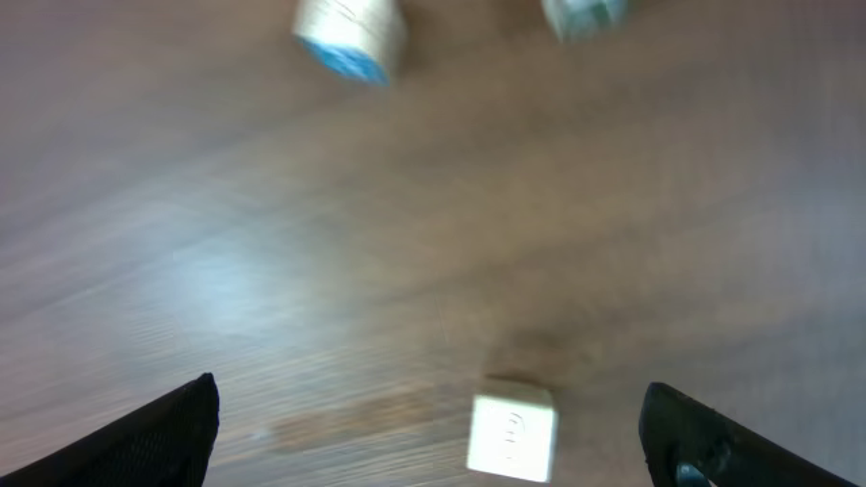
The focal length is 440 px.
Moving straight along its axis, the tool tip reaches the level of the scratched cube at (349, 31) after 13.4 cm.
Viewed through the wrist-mounted camera, the scratched cube at (349, 31) is displaced vertically from the gripper's boresight by 7.5 cm up.
